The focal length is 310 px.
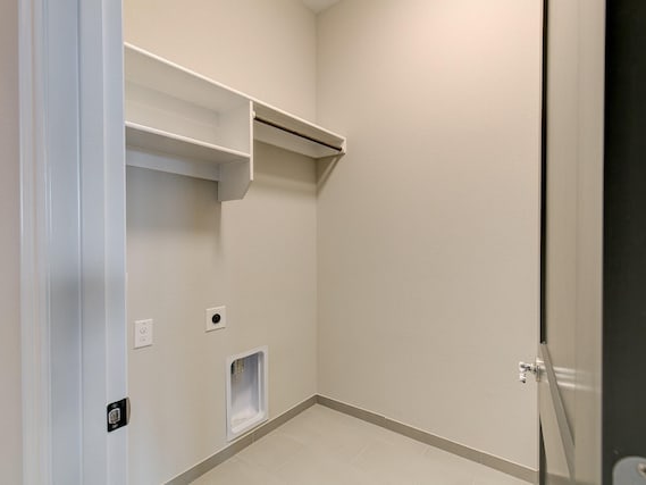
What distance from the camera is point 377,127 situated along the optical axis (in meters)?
2.09

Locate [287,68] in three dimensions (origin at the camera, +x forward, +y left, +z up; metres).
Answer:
(2.21, 0.24, 1.24)

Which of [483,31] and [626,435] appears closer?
[626,435]

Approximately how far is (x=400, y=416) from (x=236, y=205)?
1727 millimetres

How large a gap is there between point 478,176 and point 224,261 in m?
1.56

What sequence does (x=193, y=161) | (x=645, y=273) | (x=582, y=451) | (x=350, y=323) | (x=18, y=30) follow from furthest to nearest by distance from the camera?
(x=350, y=323) > (x=193, y=161) > (x=18, y=30) > (x=582, y=451) > (x=645, y=273)

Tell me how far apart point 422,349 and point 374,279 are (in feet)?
1.78

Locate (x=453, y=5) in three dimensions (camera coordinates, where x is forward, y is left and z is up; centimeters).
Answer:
(178, -77, 140)

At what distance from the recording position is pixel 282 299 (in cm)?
219

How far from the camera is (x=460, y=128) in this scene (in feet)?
5.81

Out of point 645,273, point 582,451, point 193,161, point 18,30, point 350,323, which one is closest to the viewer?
point 645,273

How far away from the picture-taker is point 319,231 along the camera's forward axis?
243cm

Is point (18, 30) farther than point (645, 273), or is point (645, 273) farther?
point (18, 30)

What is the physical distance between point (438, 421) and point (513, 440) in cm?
41

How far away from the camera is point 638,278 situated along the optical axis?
263mm

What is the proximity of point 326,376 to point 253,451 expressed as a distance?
70cm

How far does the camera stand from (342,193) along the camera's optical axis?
229 cm

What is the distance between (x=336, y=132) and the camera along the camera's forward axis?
90.9 inches

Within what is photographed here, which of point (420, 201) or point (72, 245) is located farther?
point (420, 201)

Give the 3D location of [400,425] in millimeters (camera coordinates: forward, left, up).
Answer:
(2007, -514, -1203)

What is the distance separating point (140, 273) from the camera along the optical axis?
4.94ft

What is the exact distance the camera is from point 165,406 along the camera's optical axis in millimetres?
1604

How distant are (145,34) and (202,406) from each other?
6.27ft
